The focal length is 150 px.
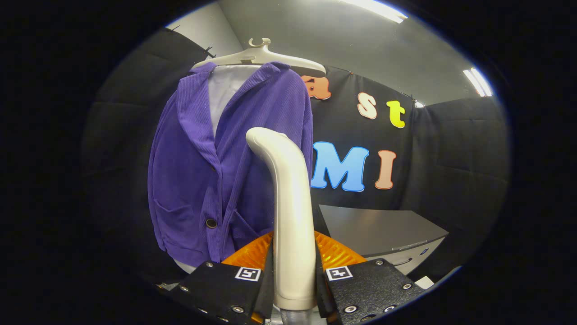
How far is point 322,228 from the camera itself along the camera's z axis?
1.254ft

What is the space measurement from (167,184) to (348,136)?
0.899 m

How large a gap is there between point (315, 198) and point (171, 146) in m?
0.758

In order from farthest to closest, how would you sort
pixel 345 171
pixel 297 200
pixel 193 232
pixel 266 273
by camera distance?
1. pixel 345 171
2. pixel 193 232
3. pixel 297 200
4. pixel 266 273

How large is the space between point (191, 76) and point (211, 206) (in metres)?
0.299

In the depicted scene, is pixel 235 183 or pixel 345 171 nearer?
pixel 235 183

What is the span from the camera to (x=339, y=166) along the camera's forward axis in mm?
836

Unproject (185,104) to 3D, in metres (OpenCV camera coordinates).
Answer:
(-0.201, -0.136, 0.198)

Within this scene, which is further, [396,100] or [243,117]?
[396,100]

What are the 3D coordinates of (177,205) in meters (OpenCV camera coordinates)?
(-0.240, 0.088, 0.230)

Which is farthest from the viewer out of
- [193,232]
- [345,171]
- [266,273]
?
[345,171]

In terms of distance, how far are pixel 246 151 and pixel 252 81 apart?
152 mm

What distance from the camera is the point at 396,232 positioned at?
0.341 metres

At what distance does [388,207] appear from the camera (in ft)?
2.895

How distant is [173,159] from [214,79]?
219 millimetres

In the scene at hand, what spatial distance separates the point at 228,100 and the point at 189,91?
90mm

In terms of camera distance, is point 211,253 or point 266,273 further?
point 211,253

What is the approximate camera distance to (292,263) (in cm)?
7.9

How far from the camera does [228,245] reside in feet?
0.726

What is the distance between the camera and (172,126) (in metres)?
0.212

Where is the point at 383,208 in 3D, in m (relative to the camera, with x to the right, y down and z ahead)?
(0.649, 0.328, 0.878)

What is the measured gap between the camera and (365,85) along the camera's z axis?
0.845 meters

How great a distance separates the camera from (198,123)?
0.705ft
